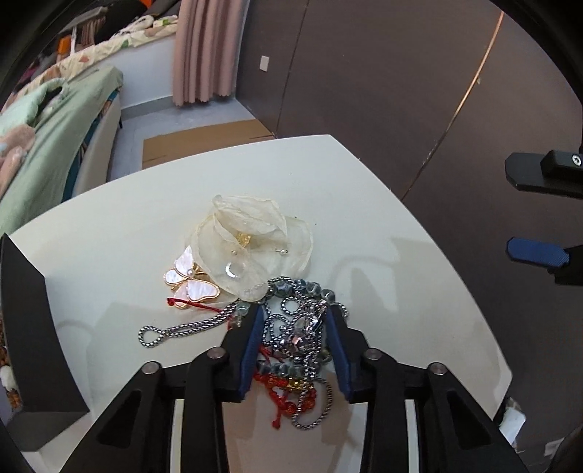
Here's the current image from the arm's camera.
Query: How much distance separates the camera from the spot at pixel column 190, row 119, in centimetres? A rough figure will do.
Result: Approximately 106 centimetres
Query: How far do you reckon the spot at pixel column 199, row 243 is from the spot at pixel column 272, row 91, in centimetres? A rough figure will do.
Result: Approximately 112 centimetres
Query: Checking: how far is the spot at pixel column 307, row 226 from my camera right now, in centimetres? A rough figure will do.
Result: Approximately 17 centimetres
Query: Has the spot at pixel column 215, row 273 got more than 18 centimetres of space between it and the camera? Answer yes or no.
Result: No
